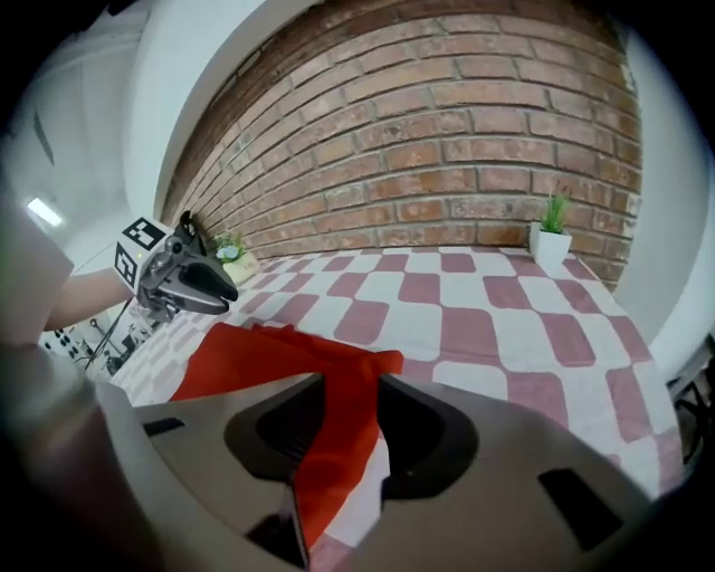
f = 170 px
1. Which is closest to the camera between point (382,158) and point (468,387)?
point (468,387)
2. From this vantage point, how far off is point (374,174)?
0.34 metres
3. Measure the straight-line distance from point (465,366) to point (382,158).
0.41 metres
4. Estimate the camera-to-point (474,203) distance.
0.29 metres
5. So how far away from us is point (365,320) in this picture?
0.24 metres
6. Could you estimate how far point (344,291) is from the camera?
0.31 metres
